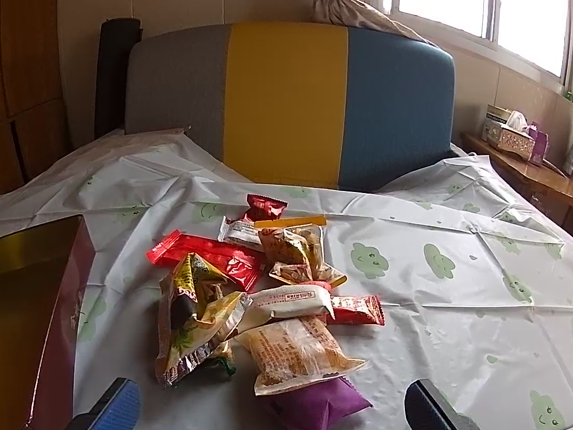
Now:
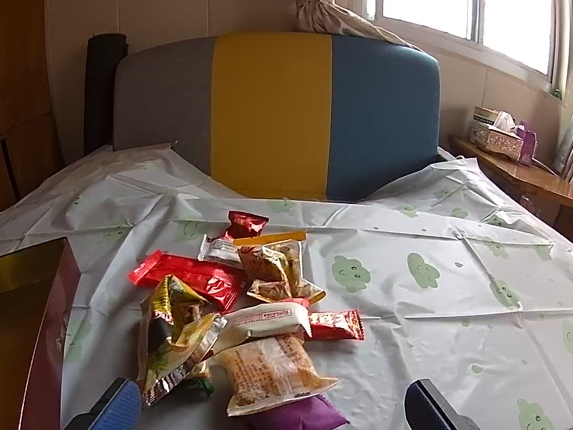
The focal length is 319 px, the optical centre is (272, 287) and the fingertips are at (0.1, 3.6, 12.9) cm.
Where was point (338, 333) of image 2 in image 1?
[360, 317]
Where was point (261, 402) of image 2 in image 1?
[288, 382]
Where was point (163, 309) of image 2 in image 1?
[186, 286]
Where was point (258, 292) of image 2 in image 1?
[279, 274]
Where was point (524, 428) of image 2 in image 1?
[537, 419]
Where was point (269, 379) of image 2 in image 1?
[297, 358]
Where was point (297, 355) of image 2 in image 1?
[323, 337]
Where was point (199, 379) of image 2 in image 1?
[222, 358]
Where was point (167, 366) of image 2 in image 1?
[191, 344]
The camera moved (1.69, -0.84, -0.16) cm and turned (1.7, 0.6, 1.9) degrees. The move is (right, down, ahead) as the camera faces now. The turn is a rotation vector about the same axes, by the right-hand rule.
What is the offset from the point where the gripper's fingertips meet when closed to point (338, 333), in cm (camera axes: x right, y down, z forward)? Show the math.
Match in image 1: (360, 317)
Lens distortion: small
Corrected for the turn = (360, 317) rotated by (-1.7, -0.6, -1.9) degrees = (358, 324)
Parallax in x = 358 − 338 = 20 px
Pixels from centre = 358 − 272 = 86 px
Depth = (focal length × move right − pixels from centre × move ahead) / parallax = (319 × 1.69 − 86 × (-0.16)) / 20 = (539.11 − (-13.76)) / 20 = 552.87 / 20 = 27.6 cm
Right of the camera ≈ 5.9 cm
Down from the camera ≈ 4.0 cm
From the fingertips = (right, down, depth) − fingertips = (5.9, 4.0, 27.6) − (0.1, 3.6, 12.9) = (5.8, 0.4, 14.7) cm
Is that point where the fingertips would close? no
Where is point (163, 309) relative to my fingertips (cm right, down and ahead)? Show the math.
Match in image 1: (186, 286)
Lens distortion: too large to triangulate
Depth by eye ≈ 22.7 cm
Right of the camera ≈ -8.1 cm
Down from the camera ≈ 1.6 cm
From the fingertips = (right, down, depth) − fingertips = (-8.1, 1.6, 22.7) − (0.1, 3.6, 12.9) = (-8.2, -2.0, 9.8) cm
Is that point where the fingertips would close? no
